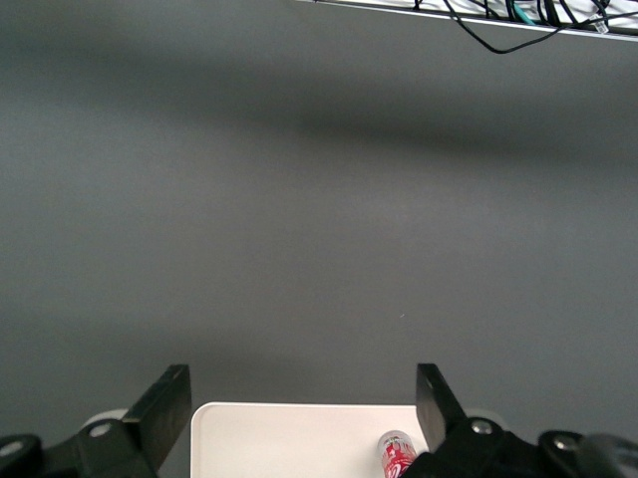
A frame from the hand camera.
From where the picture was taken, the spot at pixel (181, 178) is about 56.2 cm away.
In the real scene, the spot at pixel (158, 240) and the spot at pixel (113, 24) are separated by 32.3 cm, point to point.
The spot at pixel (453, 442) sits 9.0 cm from the camera.
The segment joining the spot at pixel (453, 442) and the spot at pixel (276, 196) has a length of 49.6 cm.
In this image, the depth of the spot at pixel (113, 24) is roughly 55.6 cm.
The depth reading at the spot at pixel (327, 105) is 56.0 cm.
